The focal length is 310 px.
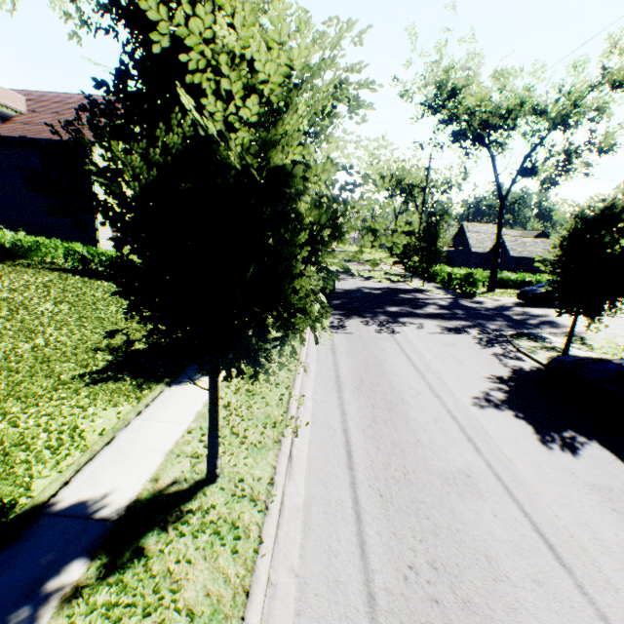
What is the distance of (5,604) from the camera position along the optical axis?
3.23 meters

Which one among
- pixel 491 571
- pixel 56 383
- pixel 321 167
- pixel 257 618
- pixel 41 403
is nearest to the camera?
pixel 321 167

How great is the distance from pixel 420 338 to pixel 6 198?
26.9 m

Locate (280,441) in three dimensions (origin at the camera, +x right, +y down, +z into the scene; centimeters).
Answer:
(-62, 252, 609)

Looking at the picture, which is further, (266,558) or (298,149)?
(266,558)

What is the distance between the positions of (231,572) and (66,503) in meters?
2.65

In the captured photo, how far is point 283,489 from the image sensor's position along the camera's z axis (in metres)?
5.09

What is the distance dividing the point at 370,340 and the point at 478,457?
6942 mm

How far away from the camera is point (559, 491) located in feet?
18.0

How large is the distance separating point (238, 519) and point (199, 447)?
1773mm

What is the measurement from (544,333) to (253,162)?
18107mm

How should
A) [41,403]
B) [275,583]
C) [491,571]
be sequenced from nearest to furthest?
[275,583] < [491,571] < [41,403]

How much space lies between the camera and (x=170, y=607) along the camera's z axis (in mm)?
3309

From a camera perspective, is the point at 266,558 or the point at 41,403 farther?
the point at 41,403

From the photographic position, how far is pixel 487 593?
12.4 ft

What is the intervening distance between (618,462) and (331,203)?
8157 mm

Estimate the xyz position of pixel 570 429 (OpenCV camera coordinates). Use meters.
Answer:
(6.21, 2.82, 7.49)

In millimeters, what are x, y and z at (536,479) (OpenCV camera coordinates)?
(4142, 3082, 5750)

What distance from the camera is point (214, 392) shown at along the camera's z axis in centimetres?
464

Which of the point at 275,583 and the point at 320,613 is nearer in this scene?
the point at 320,613

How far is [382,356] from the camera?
443 inches

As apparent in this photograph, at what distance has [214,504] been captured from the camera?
4.51 m

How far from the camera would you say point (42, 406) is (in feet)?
21.2
